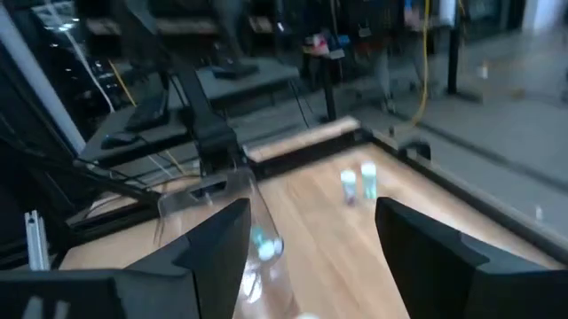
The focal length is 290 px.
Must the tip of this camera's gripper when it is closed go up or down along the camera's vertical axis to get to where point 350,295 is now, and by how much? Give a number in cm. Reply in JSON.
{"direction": "down", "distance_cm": 16.5}

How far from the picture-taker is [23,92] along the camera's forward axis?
254.3 cm

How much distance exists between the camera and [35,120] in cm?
260.7

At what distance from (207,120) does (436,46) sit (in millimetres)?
3995

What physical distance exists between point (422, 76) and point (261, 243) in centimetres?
290.0

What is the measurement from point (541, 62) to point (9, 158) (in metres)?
4.536

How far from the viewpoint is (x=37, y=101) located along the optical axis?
2.660 m

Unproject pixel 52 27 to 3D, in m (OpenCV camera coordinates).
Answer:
(-2.459, -1.361, 2.938)

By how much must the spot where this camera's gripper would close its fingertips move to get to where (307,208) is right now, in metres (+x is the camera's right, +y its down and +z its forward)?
(0.024, 0.079, 0.453)

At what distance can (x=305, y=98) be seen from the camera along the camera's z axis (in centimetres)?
370.0

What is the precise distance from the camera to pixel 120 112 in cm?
130.2

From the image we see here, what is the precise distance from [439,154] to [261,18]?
211.7 cm

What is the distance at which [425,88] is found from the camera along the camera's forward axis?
9.759 feet

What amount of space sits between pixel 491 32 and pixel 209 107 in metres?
4.881

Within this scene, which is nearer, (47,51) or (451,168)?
(451,168)

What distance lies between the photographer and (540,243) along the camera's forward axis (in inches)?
15.14

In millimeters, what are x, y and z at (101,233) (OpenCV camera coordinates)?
(-406, 161, 613)

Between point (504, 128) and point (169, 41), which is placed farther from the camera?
point (504, 128)

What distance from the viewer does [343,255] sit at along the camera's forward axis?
0.444m

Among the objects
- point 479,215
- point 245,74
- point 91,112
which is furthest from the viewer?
point 91,112

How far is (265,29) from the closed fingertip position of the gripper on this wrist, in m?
0.258

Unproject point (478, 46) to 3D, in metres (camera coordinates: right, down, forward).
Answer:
(2.682, -1.600, 4.028)

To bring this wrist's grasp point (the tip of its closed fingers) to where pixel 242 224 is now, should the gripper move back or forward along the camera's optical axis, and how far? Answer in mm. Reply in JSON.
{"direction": "back", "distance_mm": 19}

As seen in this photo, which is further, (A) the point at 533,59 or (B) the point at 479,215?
(A) the point at 533,59

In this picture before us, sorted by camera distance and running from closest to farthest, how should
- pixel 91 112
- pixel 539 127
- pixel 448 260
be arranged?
pixel 448 260 → pixel 539 127 → pixel 91 112

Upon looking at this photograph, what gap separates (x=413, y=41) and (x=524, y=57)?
7.421 feet

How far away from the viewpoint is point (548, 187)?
1592 millimetres
